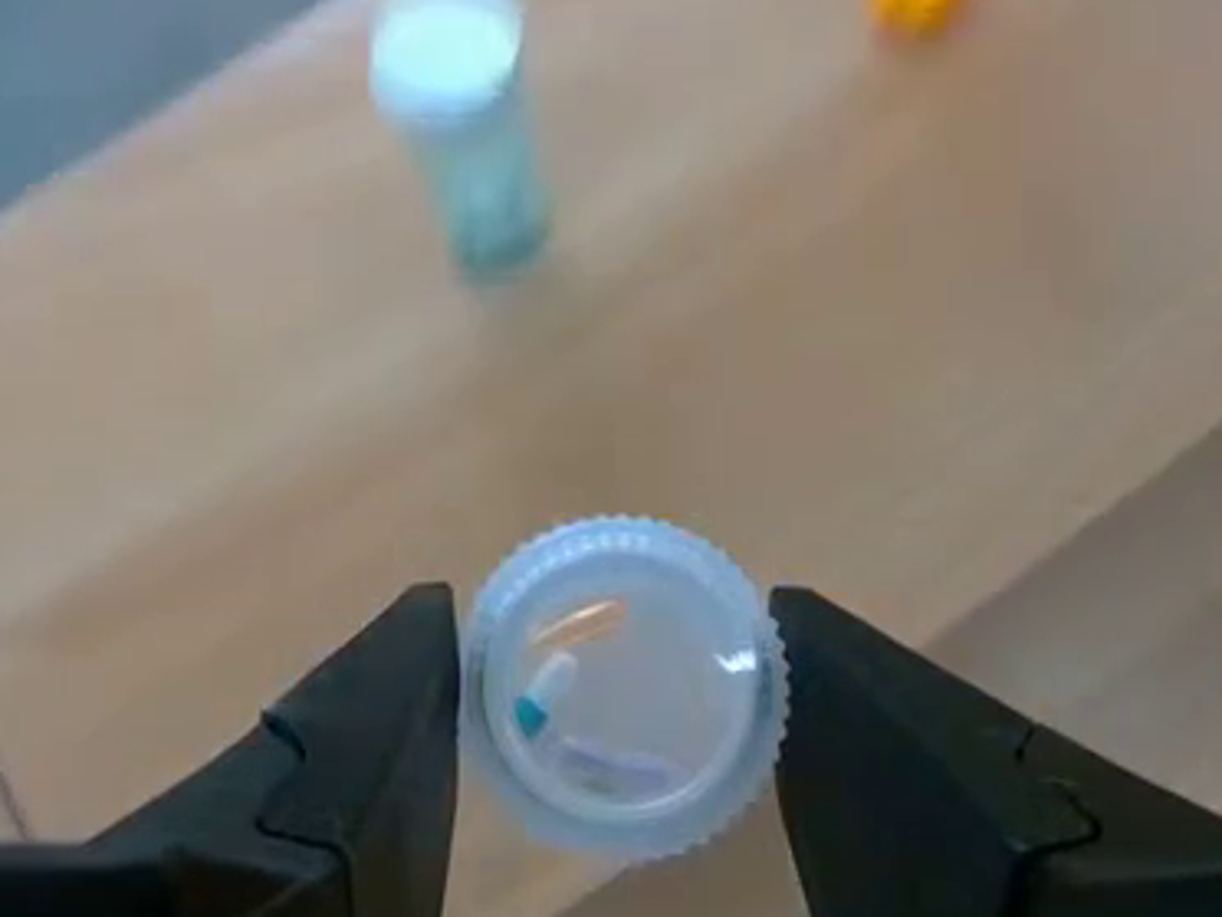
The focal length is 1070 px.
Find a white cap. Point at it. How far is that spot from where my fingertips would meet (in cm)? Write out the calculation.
Where the fingertips would meet: at (631, 641), depth ~ 11.0 cm
White cap: at (448, 34), depth ~ 18.7 cm
Forward = object depth - fingertip depth = 18.7 - 11.0 = 7.7 cm
Right of the fingertips ~ -2.5 cm
Down from the fingertips ~ -9.3 cm
Straight-line distance = sqrt(forward**2 + right**2 + down**2) = sqrt(7.7**2 + (-2.5)**2 + (-9.3)**2) = 12.3 cm
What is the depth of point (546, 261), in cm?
23.1
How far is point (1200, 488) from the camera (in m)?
0.246
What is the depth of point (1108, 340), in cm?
21.3
